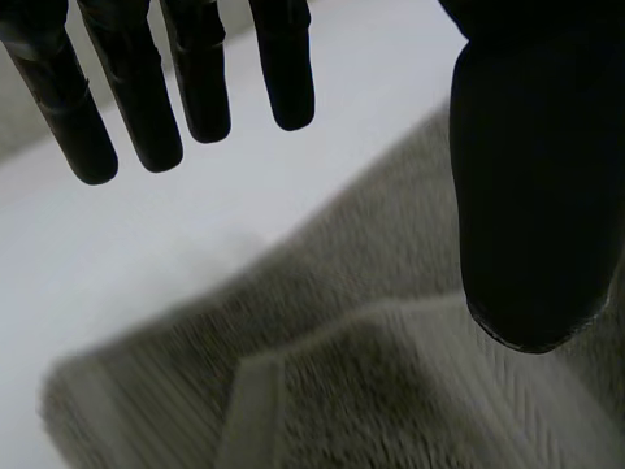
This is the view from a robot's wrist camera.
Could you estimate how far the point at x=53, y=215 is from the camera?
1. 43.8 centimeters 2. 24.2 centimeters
1
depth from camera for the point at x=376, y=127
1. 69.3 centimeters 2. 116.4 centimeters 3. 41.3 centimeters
3
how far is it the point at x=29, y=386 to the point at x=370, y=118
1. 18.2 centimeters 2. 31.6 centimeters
2
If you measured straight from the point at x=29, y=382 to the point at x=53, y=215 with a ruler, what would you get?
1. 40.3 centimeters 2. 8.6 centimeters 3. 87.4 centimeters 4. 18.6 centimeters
4
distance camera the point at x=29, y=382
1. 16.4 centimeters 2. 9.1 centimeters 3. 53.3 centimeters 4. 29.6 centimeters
4
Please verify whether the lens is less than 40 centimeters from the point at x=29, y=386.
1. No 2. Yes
2
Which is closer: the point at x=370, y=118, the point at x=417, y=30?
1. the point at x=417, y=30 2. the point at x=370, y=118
2
